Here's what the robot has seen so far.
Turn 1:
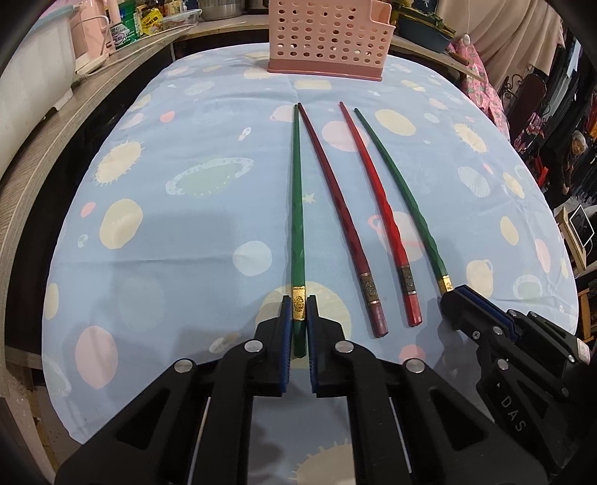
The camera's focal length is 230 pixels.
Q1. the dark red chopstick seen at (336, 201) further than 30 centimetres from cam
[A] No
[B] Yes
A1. A

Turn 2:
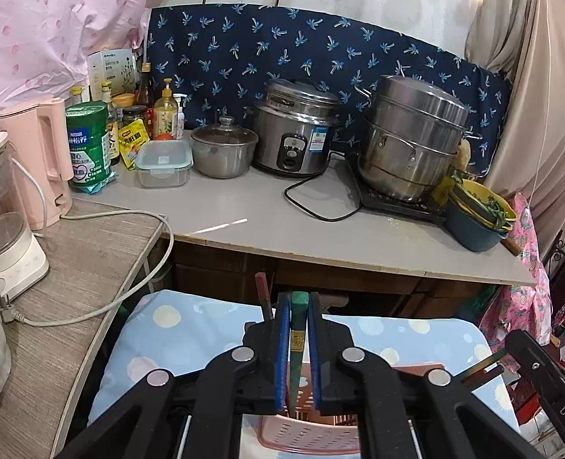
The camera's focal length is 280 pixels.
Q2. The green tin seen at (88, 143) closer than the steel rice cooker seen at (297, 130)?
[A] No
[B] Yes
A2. B

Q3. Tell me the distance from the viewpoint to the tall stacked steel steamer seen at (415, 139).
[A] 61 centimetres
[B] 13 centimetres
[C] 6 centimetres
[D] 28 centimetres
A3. A

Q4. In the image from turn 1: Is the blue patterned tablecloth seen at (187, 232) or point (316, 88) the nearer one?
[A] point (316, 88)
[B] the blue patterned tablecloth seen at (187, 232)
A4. B

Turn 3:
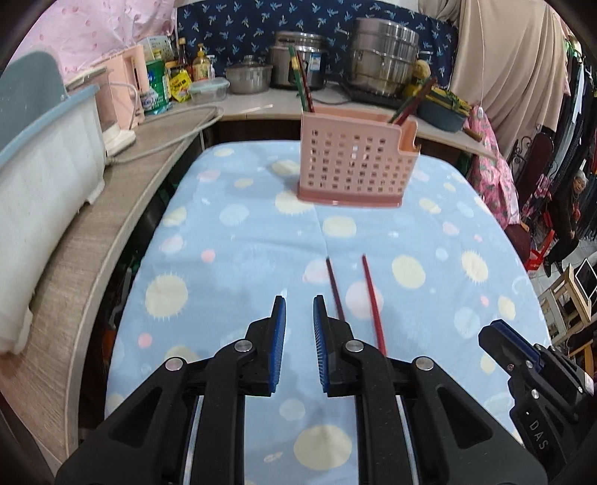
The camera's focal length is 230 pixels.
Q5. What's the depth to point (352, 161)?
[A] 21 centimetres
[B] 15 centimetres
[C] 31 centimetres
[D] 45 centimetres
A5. C

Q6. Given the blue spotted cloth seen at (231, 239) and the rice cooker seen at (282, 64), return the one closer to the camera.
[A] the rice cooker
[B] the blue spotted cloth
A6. B

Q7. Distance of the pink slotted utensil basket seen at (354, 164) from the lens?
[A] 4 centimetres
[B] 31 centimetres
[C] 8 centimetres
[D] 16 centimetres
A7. B

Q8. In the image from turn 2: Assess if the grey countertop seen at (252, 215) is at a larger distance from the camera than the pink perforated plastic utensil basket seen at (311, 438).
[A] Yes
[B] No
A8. A

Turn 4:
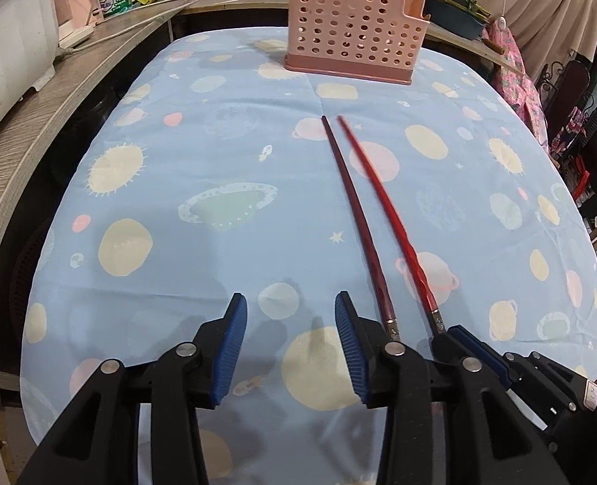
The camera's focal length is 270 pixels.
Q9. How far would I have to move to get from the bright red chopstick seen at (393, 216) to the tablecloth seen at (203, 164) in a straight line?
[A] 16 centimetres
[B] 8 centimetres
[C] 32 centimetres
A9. A

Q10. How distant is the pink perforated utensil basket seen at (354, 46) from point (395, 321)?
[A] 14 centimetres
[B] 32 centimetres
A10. B

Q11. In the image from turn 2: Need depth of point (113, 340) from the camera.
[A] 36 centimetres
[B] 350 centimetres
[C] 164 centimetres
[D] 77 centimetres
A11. A

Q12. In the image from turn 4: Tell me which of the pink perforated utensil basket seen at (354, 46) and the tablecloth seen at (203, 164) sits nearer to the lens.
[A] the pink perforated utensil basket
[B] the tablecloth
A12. B

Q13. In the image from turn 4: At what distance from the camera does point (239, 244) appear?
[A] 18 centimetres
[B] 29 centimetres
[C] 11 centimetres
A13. A

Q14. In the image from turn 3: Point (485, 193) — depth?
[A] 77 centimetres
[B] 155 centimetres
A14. A

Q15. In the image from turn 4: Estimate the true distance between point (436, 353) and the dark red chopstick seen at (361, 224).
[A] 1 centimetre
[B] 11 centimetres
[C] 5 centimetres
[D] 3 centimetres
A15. B

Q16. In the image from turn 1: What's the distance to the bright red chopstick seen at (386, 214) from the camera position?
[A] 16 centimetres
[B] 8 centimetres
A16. A

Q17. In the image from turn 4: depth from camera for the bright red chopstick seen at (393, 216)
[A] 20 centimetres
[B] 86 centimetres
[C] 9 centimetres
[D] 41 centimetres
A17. A

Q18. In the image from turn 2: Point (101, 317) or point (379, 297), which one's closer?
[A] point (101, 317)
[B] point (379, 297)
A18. A

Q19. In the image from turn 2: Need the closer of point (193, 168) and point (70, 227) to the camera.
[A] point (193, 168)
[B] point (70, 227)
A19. B

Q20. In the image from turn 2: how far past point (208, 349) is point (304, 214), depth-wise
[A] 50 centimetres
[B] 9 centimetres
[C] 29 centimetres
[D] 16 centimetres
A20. C

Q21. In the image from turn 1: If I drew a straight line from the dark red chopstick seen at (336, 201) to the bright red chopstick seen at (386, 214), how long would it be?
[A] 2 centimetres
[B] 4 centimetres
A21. B

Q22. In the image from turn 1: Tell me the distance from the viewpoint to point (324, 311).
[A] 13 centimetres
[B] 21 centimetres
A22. A

